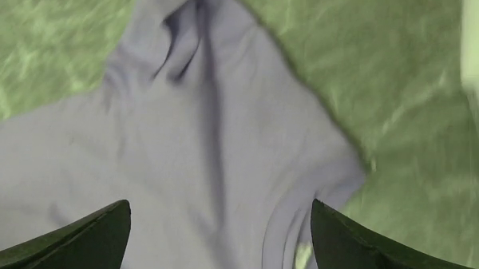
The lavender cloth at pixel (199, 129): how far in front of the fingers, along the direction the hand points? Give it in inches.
around 5.6 inches
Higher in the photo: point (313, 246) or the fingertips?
the fingertips
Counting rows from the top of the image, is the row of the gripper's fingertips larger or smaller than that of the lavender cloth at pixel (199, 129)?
larger
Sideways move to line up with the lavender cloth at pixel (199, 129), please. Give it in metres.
left by 0.025 metres
